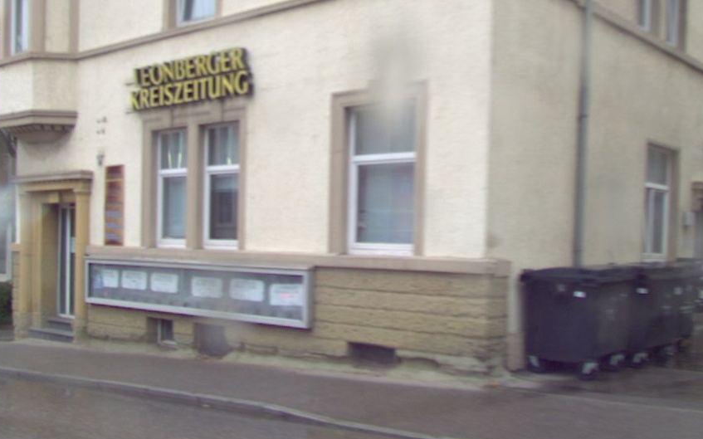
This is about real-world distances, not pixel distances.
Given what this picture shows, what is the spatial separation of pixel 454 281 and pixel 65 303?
32.3ft

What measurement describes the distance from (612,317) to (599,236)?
220 centimetres

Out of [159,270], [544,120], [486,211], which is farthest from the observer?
[159,270]

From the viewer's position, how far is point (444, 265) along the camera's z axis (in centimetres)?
998

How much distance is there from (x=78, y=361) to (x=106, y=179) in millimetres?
3451

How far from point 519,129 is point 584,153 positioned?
1.65 m

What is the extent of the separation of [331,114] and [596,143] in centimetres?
380

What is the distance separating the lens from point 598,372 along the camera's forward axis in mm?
9851

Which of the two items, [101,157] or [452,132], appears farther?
[101,157]

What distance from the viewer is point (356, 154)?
11231 mm

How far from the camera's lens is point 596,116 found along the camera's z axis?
1198 cm

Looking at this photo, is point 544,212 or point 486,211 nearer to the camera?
point 486,211

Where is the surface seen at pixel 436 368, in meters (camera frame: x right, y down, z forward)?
(1.04, 1.79, 10.15)

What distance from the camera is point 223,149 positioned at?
1331cm

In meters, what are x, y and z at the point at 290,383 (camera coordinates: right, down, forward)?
(-0.76, 1.98, 10.12)

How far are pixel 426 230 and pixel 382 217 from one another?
3.57 ft

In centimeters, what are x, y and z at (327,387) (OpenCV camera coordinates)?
(-28, 192, 962)

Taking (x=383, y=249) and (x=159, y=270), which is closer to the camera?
(x=383, y=249)

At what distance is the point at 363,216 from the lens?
11.4 metres

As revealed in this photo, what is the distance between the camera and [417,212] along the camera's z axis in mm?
10843

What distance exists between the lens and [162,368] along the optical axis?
11.6 m

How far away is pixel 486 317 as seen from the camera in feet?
31.7

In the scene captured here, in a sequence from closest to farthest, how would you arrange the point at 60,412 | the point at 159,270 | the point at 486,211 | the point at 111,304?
1. the point at 486,211
2. the point at 159,270
3. the point at 111,304
4. the point at 60,412
